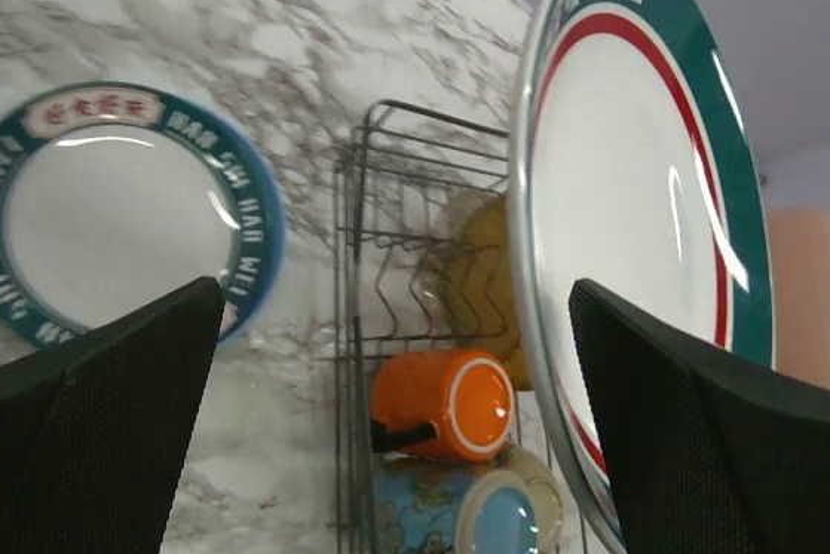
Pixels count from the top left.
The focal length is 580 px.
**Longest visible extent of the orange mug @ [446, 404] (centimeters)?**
11.6 centimeters.

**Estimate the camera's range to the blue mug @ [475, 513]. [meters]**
0.380 meters.

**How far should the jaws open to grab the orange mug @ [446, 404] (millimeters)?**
80 millimeters.

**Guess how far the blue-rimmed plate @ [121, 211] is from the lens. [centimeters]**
39.8 centimeters.

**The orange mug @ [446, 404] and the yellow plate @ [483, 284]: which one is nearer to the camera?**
The orange mug.

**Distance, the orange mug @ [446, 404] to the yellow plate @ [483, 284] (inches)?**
6.0 inches.

